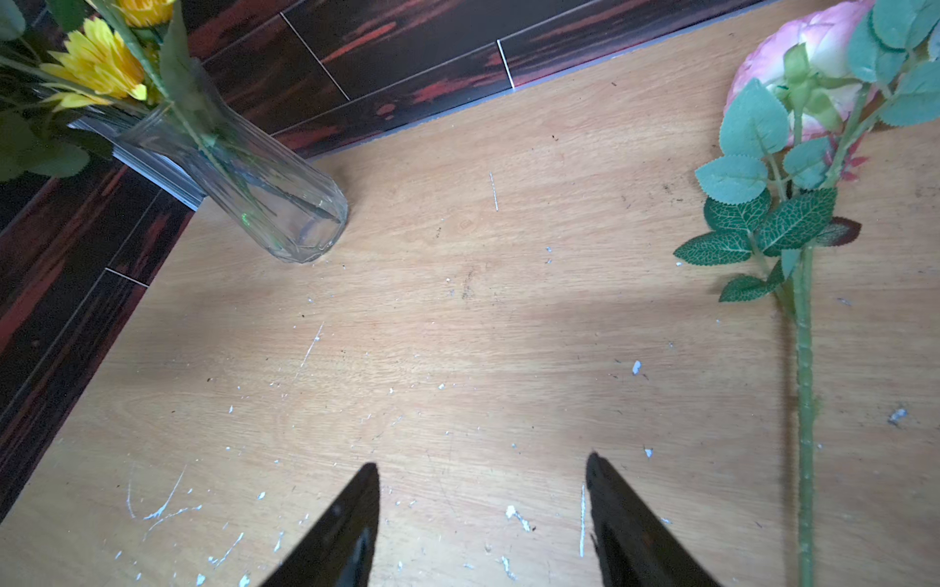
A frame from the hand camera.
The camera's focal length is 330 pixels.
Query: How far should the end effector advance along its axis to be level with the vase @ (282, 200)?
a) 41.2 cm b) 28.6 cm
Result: b
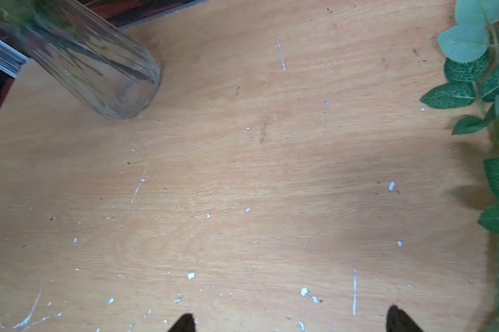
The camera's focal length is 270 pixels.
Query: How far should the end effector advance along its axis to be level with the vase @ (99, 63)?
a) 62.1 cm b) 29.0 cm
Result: b
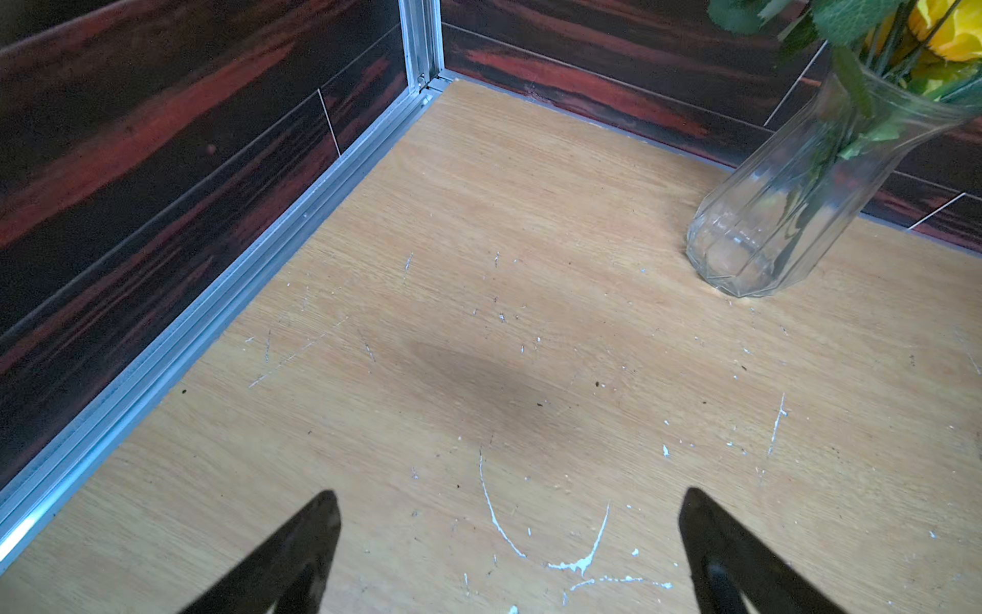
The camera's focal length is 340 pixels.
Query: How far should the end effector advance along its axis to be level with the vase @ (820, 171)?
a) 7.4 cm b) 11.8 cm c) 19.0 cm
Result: c
